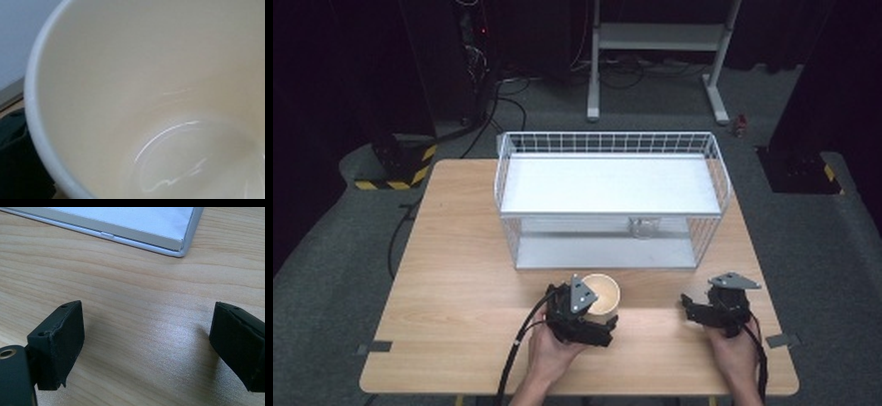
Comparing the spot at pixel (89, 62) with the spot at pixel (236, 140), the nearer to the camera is the spot at pixel (89, 62).
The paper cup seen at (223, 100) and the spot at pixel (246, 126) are 1.6cm apart.
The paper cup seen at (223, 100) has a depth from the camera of 13.5cm.
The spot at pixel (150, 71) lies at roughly 11.7cm from the camera.
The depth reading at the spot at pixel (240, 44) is 11.0cm.
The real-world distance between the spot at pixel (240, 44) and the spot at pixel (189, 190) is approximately 6.0cm.
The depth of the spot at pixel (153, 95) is 12.7cm.
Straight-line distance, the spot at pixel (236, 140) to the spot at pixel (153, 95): 4.3cm.
